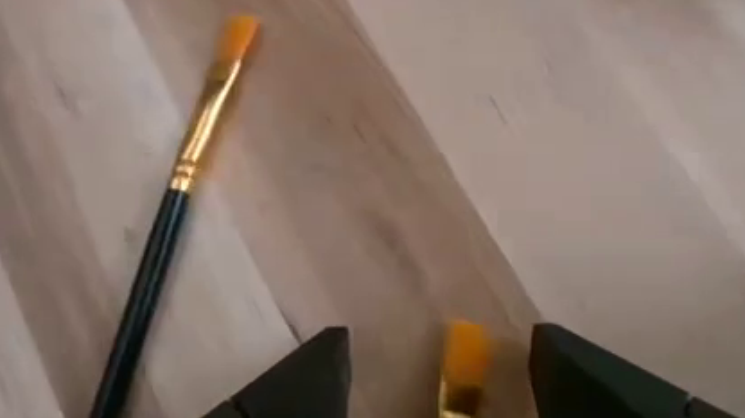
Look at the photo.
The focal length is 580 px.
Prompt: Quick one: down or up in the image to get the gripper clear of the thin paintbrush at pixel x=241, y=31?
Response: Down.

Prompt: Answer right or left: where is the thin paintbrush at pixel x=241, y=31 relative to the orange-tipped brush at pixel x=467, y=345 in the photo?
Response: Left.

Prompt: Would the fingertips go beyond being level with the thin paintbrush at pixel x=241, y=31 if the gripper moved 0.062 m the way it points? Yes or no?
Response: Yes.

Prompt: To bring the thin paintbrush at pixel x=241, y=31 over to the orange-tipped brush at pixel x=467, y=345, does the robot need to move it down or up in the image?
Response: Down.

